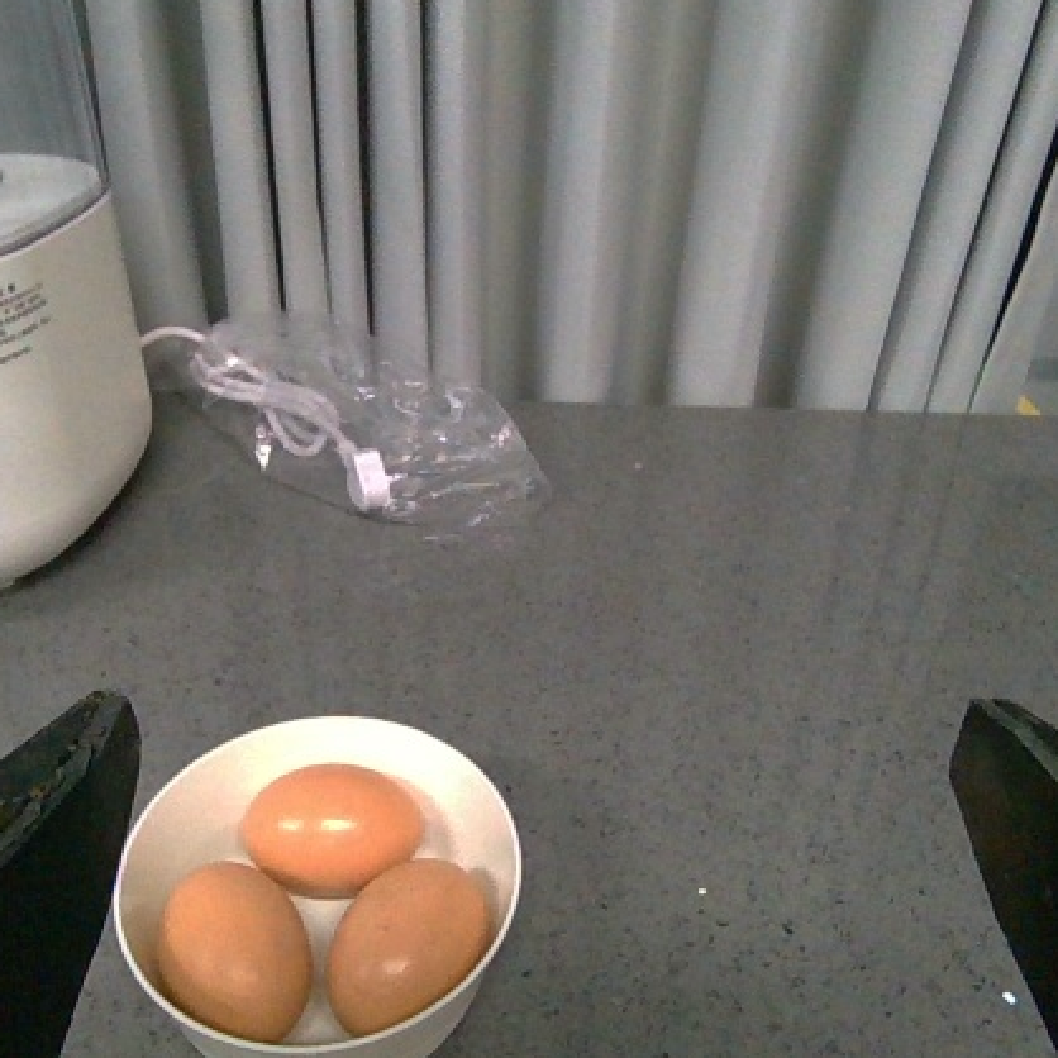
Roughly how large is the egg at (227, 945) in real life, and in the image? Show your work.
Real span ≈ 4.8 cm
Opposite edges: (161, 912), (309, 986)
Span in the image = √((309 - 161)² + (986 - 912)²) = 165 px
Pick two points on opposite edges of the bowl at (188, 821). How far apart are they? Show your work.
Real span ≈ 11.5 cm
Opposite edges: (194, 764), (455, 1026)
Span in the image = √((455 - 194)² + (1026 - 764)²) = 370 px
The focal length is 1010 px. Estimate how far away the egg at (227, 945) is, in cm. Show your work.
Depth = focal length × real span / span in the image = 1010 × 4.8 / 165 = 29.4 cm
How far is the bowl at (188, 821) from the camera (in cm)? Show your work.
Depth = focal length × real span / span in the image = 1010 × 11.5 / 370 = 31.4 cm
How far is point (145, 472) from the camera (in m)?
0.589
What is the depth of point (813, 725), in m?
0.413
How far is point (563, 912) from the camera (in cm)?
33.5
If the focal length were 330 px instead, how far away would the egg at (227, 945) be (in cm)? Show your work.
Depth = focal length × real span / span in the image = 330 × 4.8 / 165 = 9.6 cm
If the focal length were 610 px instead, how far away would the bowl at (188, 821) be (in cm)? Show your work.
Depth = focal length × real span / span in the image = 610 × 11.5 / 370 = 19.0 cm
